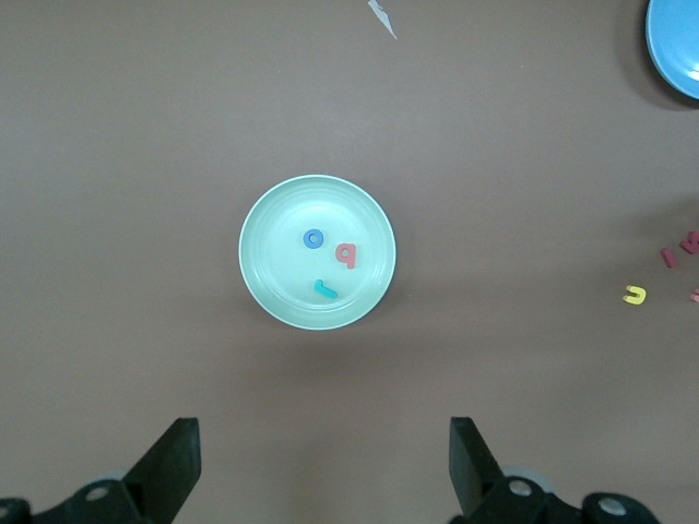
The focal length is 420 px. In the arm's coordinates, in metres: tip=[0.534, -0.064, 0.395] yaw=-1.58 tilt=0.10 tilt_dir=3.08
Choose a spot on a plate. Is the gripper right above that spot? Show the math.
Plate: pixel (317, 248)
Spot straight below the gripper: (346, 257)
Gap right in the picture ~ -0.038 m
Gap up in the picture ~ 0.013 m
Picture right, in the arm's axes = (cos(yaw), sin(yaw)) = (cos(-1.58), sin(-1.58)) = (-0.009, -1.000)
Picture up, in the arm's axes = (-sin(yaw), cos(yaw)) = (1.000, -0.009)
Move = gap right * picture right + gap up * picture up = -0.038 * (-0.009, -1.000) + 0.013 * (1.000, -0.009) = (0.013, 0.038) m
Goal = tip + move = (0.534, -0.064) + (0.013, 0.038) = (0.547, -0.026) m
Length of the move = sqrt(0.013**2 + 0.038**2) = 0.040 m
Lined up (within 0.02 m)? 0.040 >= 0.02, so no
